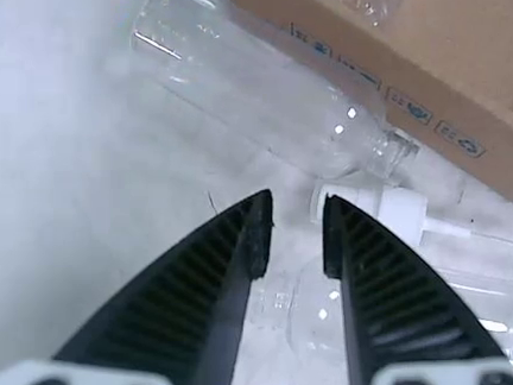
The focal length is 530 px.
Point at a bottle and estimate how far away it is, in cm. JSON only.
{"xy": [235, 76], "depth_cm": 23.5}
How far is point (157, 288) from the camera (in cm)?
10.0
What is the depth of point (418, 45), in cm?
23.7
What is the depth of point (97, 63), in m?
0.235
